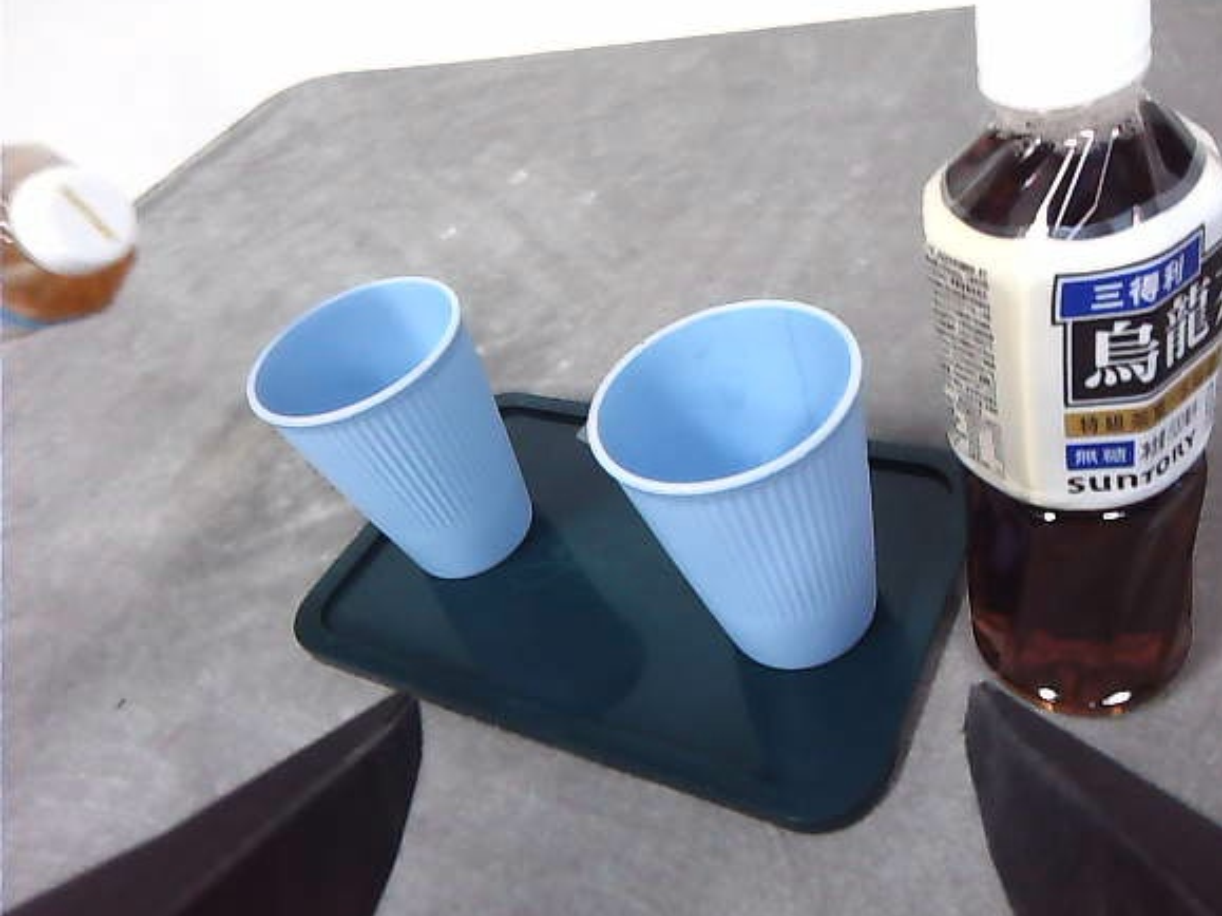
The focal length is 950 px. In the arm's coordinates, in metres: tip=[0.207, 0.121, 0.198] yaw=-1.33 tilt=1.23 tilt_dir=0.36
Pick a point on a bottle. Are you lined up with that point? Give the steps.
Bottle: pixel (1081, 224)
Spot straight below the gripper: below the picture
Gap right in the picture ≈ 0.075 m
Gap up in the picture ≈ 0.097 m
Picture right, in the arm's axes = (cos(yaw), sin(yaw)) = (cos(-1.33), sin(-1.33)) = (0.238, -0.971)
Picture up, in the arm's axes = (-sin(yaw), cos(yaw)) = (0.971, 0.238)
Move = gap right × picture right + gap up × picture up = 0.075 × (0.238, -0.971) + 0.097 × (0.971, 0.238) = (0.112, -0.050) m
New position = tip + move = (0.207, 0.121) + (0.112, -0.050) = (0.319, 0.071) m
Length of the move = √(0.112² + (-0.050)²) = 0.123 m
Lined up (within 0.02 m)? 0.123 ≥ 0.02, so no
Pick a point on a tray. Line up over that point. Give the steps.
Tray: pixel (579, 646)
Spot straight below the gripper: below the picture
Gap right in the picture ≈ -0.099 m
Gap up in the picture ≈ 0.158 m
Picture right, in the arm's axes = (cos(yaw), sin(yaw)) = (cos(-1.33), sin(-1.33)) = (0.238, -0.971)
Picture up, in the arm's axes = (-sin(yaw), cos(yaw)) = (0.971, 0.238)
Move = gap right × picture right + gap up × picture up = -0.099 × (0.238, -0.971) + 0.158 × (0.971, 0.238) = (0.130, 0.134) m
New position = tip + move = (0.207, 0.121) + (0.130, 0.134) = (0.337, 0.255) m
Length of the move = √(0.130² + 0.134²) = 0.187 m
Already lined up (within 0.02 m)? 0.187 ≥ 0.02, so no
